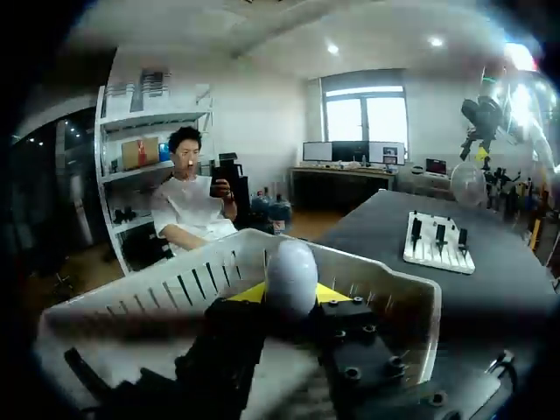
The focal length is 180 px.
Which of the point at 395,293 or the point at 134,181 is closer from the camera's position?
the point at 395,293

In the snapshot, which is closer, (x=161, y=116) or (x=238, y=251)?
(x=238, y=251)

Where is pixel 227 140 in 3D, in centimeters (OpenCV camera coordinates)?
(-78.4, -94.5, 213.9)

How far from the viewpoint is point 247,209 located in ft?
7.154

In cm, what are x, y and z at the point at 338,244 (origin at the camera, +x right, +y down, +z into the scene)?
(9.9, 6.0, 35.4)

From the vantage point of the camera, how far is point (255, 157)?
253.4cm

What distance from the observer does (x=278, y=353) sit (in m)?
0.141

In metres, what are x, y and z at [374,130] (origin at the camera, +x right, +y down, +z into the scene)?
(1.485, -1.428, 2.676)

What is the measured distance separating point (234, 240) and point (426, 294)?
0.224m

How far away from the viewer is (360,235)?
0.384 metres

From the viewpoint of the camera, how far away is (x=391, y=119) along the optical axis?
2.422 m

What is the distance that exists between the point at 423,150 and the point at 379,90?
1.260m

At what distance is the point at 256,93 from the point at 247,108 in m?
0.331

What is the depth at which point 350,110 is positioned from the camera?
283.5 centimetres

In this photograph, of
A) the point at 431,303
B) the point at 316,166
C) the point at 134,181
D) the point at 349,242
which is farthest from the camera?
the point at 316,166

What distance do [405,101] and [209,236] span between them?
10.598 ft

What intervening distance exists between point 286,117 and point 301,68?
986mm

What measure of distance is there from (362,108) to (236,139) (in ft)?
7.274

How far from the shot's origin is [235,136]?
222.1 centimetres

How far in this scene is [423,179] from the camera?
2.094 m

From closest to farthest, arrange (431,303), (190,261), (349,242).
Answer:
1. (431,303)
2. (190,261)
3. (349,242)

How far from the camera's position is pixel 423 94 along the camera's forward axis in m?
1.845

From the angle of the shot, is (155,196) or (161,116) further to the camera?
(161,116)
